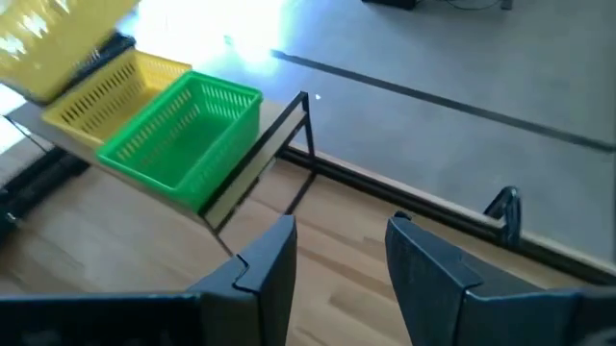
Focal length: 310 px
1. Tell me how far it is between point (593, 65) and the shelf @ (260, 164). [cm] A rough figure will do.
263 cm
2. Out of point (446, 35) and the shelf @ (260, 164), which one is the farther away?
point (446, 35)
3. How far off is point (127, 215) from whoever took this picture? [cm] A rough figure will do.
52 cm
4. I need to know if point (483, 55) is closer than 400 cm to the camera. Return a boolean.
true
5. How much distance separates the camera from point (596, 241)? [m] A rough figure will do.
1.34 m
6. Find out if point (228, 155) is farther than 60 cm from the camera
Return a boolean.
false
